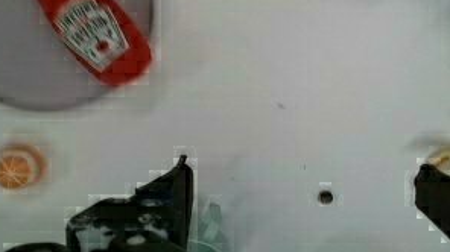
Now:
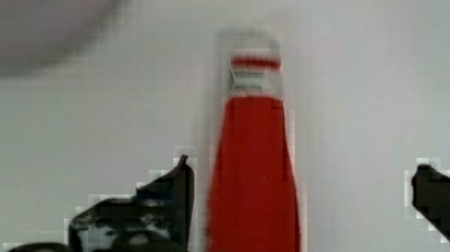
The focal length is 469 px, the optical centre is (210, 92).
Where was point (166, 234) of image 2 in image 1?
on the gripper
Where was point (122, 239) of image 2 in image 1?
on the gripper
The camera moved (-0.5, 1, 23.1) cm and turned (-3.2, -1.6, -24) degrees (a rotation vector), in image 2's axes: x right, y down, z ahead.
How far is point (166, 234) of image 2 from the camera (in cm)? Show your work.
In image 1: it moves with the camera, so can't triangulate
Depth by eye ≈ 10.9 cm
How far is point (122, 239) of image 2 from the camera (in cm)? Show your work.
In image 1: it moves with the camera, so can't triangulate
Depth by eye ≈ 10.1 cm
